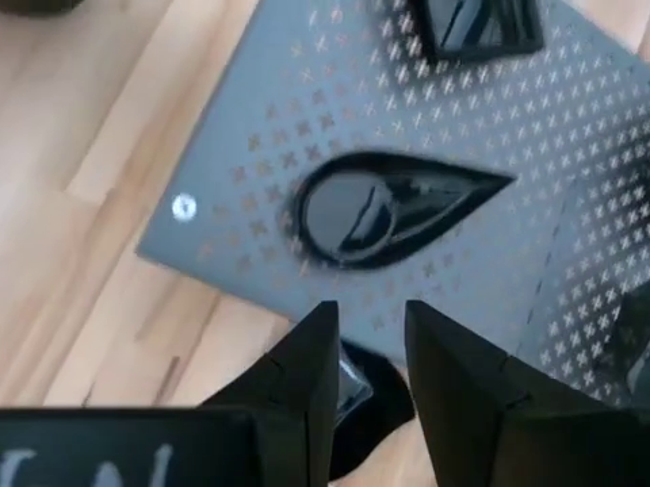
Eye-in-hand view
Operator: Out of the spot at (129,402) and the spot at (241,202), which one is the farther away?
Robot: spot at (129,402)
Operator: What is the depth value of the spot at (375,58)? I need it in cm.
Robot: 20.2
Operator: What is the distance between the camera and the spot at (313,176)? I need it in cm.
Robot: 18.2
Operator: What is the distance between the camera and the spot at (322,163)? I need it in cm.
Robot: 18.9
